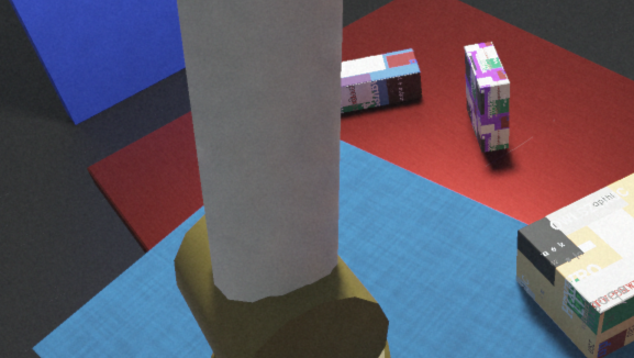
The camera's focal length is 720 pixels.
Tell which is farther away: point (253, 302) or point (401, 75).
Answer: point (401, 75)
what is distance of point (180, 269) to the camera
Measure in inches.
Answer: 19.8
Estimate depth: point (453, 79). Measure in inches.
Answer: 32.5
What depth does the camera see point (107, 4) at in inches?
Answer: 73.6
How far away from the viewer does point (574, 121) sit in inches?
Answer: 29.2
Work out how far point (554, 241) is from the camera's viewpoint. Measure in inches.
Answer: 21.9
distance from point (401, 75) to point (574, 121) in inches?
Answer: 7.2
